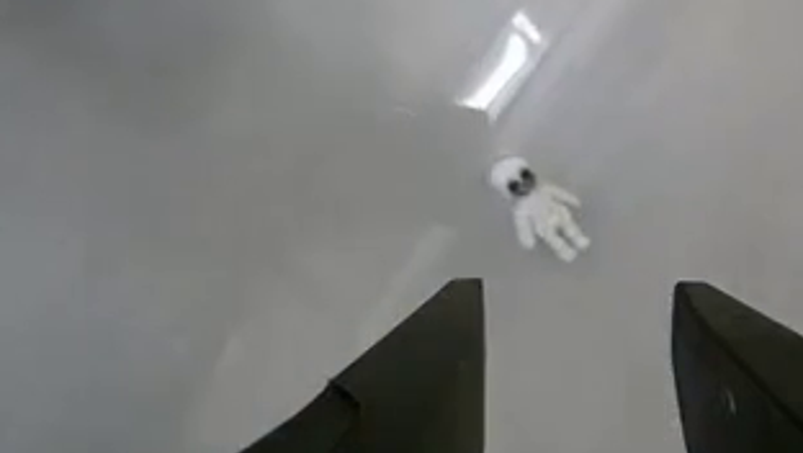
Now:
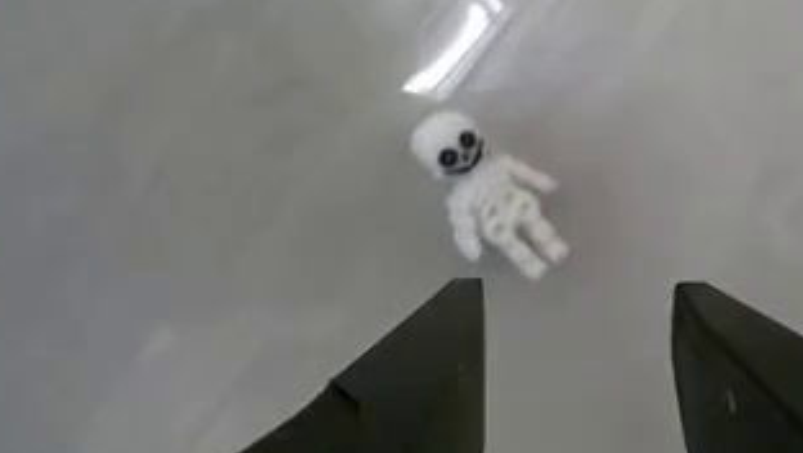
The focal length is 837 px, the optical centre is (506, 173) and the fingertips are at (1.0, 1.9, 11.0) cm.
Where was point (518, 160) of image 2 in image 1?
[557, 186]
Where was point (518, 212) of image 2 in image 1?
[557, 218]
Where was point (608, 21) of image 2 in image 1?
[636, 46]
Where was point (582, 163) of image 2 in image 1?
[610, 175]
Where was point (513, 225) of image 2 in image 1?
[554, 226]
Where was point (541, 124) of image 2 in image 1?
[576, 142]
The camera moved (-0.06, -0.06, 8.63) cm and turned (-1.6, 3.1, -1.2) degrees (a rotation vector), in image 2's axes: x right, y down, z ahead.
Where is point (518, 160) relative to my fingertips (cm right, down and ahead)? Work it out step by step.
Same point in image 1: (557, 186)
Lens distortion: small
Corrected for the turn = (557, 186) rotated by (1.6, -3.1, 1.2) degrees = (512, 163)
Parallax in x = 512 - 518 = -6 px, too small to triangulate
Depth ~ 15.8 cm
Right of the camera = (x - centre x) * depth / focal length = (518 - 506) * 15.8 / 837 = 0.2 cm
Down from the camera = (y - centre y) * depth / focal length = (160 - 173) * 15.8 / 837 = -0.2 cm
Offset = (right, down, depth) - fingertips = (0.2, -0.2, 15.8) - (1.0, 1.9, 11.0) = (-0.8, -2.1, 4.8) cm
Between the fingers? no
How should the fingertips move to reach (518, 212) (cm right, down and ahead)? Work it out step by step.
Same point in image 1: (557, 218)
Lens distortion: small, but the point shifts too little to triangulate reliably
Depth ~ 15.8 cm
Right of the camera = (x - centre x) * depth / focal length = (518 - 506) * 15.8 / 837 = 0.2 cm
Down from the camera = (y - centre y) * depth / focal length = (212 - 173) * 15.8 / 837 = 0.7 cm
Offset = (right, down, depth) - fingertips = (0.2, 0.7, 15.8) - (1.0, 1.9, 11.0) = (-0.8, -1.2, 4.8) cm
Between the fingers? no
